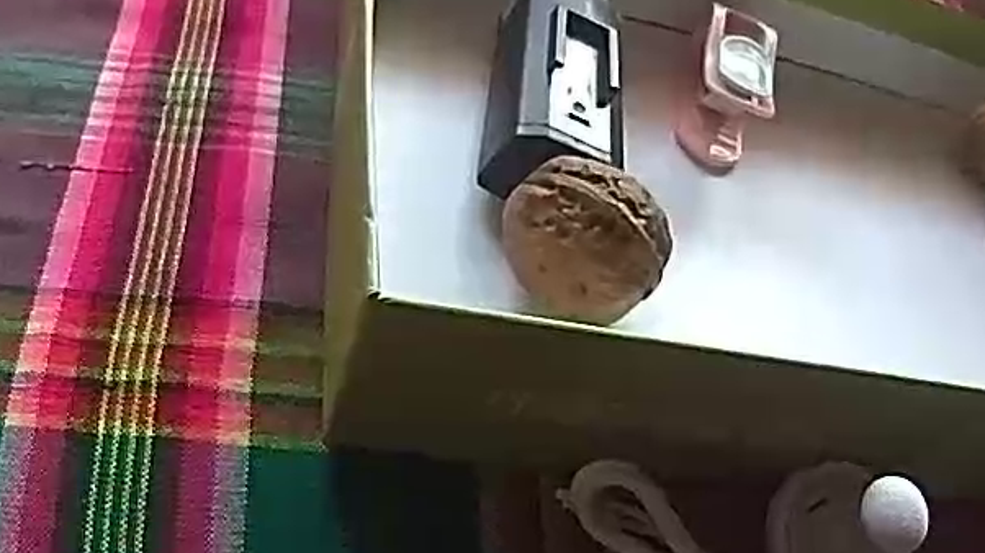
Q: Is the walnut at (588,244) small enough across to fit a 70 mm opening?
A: Yes.
